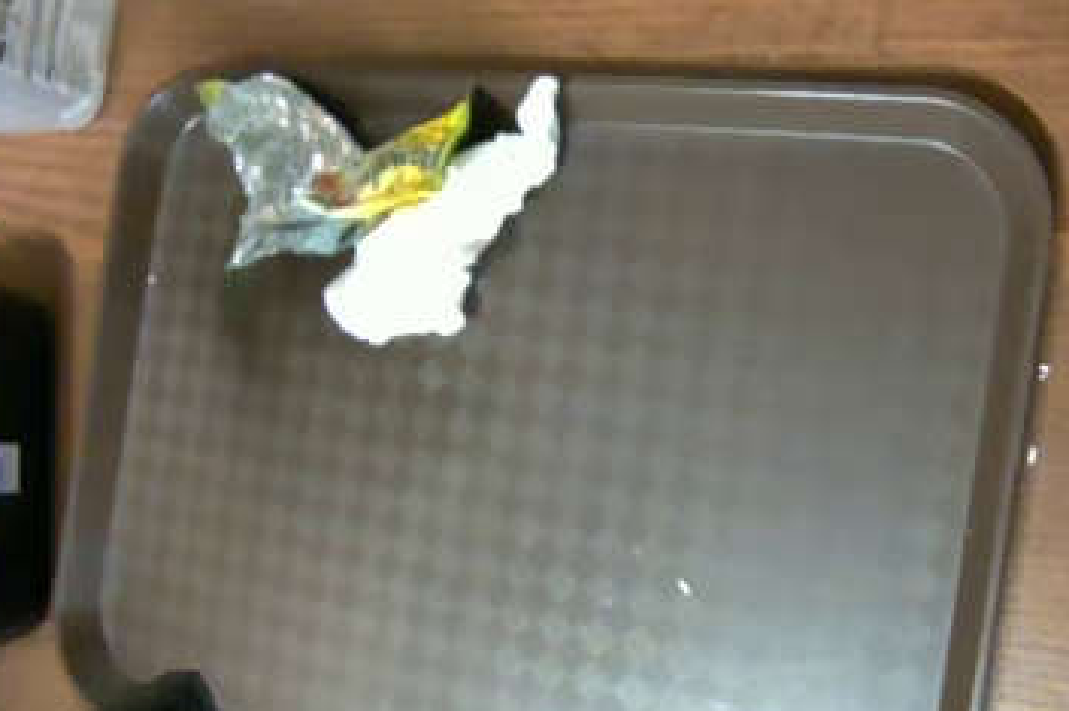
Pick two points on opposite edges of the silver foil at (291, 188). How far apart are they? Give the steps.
Actual size ~ 7.7 cm
Opposite edges: (275, 78), (301, 251)
Apparent size = sqrt((301 - 275)**2 + (251 - 78)**2) = 175 px
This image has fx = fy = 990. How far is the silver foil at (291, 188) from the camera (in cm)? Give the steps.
Distance = focal length * actual size / apparent size = 990 * 7.7 / 175 = 43.6 cm
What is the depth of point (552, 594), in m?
0.386
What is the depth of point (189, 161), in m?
0.460
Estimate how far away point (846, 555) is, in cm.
34.9
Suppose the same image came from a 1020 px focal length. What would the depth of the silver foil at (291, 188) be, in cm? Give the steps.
Distance = focal length * actual size / apparent size = 1020 * 7.7 / 175 = 44.9 cm
